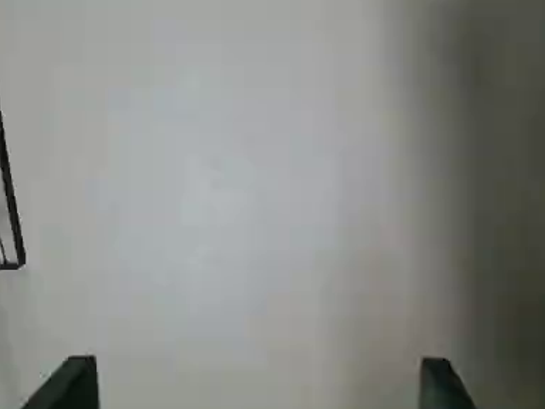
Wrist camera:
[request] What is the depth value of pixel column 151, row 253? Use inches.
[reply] Roughly 24.7 inches from the viewpoint.
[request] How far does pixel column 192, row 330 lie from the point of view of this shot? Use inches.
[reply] I'd say 25.6 inches.
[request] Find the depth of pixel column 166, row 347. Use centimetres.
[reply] The depth is 65.8 centimetres.
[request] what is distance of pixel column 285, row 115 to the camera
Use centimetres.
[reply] Maybe 57.2 centimetres.
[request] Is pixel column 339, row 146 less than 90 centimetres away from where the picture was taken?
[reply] Yes.
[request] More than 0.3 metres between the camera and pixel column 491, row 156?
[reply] Yes.
